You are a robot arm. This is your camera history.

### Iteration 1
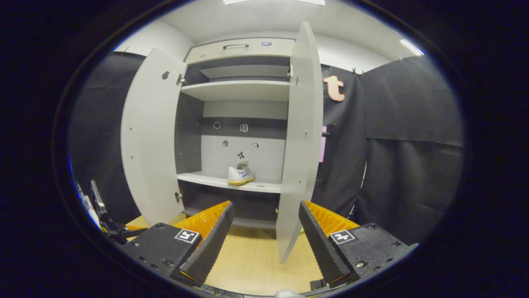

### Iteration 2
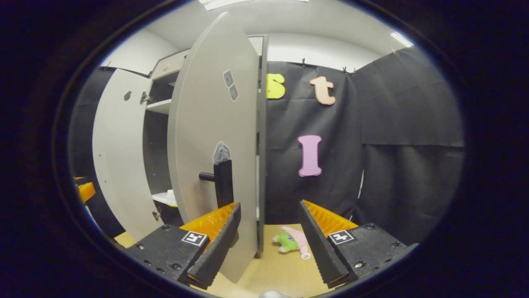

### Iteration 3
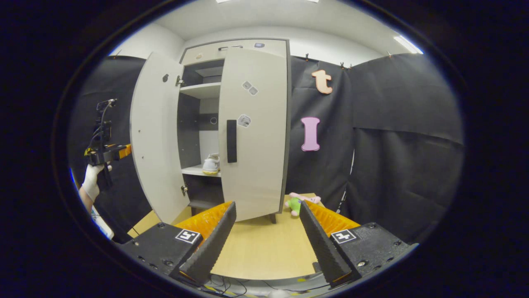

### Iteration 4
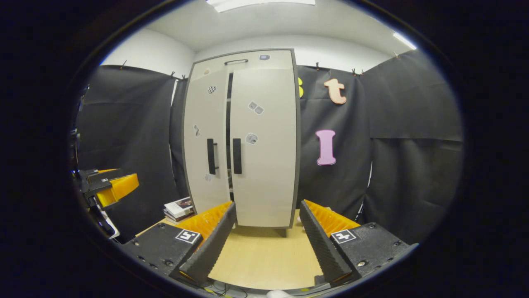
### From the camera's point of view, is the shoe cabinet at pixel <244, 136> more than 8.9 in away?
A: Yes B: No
A

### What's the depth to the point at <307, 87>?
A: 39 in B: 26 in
A

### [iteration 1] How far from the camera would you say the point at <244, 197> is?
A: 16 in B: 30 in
B

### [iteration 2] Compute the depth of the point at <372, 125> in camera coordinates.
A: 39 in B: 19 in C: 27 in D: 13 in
C

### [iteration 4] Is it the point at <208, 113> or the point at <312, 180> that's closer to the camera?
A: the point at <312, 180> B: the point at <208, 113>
B

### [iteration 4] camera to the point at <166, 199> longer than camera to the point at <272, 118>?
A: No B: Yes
B

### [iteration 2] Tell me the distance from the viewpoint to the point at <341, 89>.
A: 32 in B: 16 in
A

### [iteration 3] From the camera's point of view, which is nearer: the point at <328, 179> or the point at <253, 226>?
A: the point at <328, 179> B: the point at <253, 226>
B

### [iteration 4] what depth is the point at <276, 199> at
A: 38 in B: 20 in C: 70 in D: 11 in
B

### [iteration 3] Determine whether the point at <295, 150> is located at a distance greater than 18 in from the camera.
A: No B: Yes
B

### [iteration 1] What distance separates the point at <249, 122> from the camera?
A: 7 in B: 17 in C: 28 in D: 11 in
C

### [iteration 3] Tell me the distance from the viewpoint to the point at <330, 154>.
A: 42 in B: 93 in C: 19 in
A

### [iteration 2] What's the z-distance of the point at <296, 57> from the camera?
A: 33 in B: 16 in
A

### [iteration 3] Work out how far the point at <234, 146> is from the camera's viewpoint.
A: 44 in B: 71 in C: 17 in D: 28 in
C

